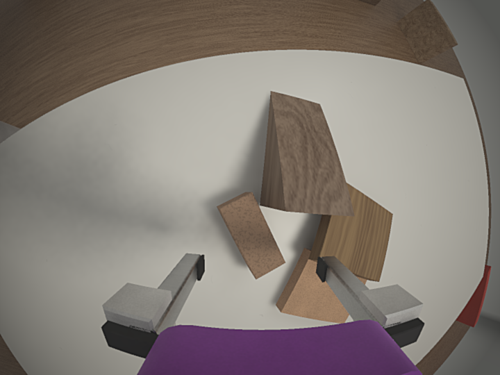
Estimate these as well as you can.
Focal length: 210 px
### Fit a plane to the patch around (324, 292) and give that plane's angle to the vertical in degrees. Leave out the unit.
90

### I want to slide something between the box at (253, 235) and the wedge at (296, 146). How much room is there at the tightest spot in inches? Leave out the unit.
0.3

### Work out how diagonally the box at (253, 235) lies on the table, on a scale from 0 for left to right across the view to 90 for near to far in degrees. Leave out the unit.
64

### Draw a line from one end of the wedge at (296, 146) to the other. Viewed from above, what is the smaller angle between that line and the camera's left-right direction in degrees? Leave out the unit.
84

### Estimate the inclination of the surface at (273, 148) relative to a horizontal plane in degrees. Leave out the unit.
90

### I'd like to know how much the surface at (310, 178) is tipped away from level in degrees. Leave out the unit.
29

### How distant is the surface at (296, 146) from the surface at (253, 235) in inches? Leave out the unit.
3.3

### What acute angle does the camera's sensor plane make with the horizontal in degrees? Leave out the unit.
13

